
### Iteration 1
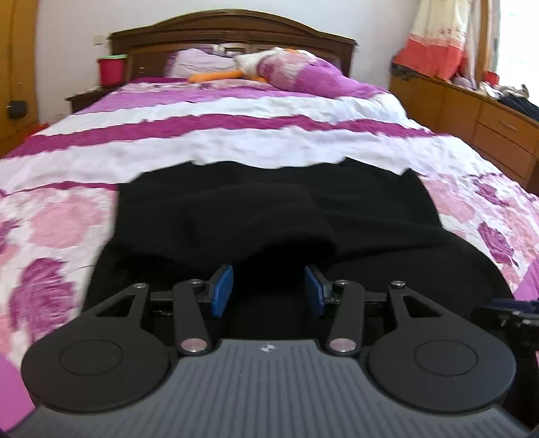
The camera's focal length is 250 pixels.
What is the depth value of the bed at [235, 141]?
Roughly 0.435 metres from the viewpoint.
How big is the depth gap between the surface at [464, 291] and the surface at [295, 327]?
Around 0.030 metres deeper.

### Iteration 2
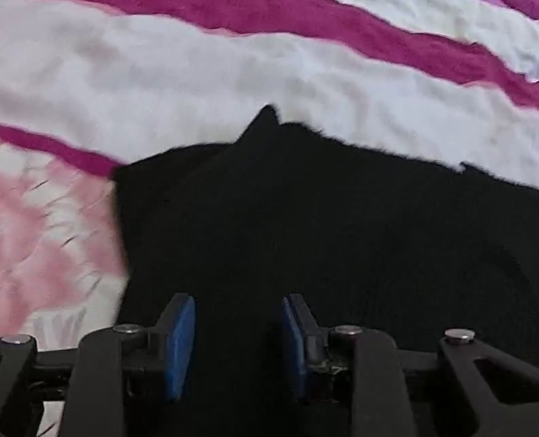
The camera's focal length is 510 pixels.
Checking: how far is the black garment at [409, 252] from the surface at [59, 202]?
0.169 metres or so.
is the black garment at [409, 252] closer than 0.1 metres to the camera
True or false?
false
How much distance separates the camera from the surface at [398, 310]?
0.209 metres from the camera.
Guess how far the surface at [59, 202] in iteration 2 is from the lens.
The camera is 0.220 metres from the surface at [59, 202] in iteration 2.
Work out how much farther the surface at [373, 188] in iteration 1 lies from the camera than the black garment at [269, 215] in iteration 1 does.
Roughly 0.150 metres.
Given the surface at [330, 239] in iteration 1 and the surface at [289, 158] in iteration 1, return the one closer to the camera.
It's the surface at [330, 239] in iteration 1.
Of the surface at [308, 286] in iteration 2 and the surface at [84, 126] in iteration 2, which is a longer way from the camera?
The surface at [84, 126] in iteration 2.
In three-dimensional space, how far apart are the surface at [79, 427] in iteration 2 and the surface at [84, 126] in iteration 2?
Close to 0.224 metres.
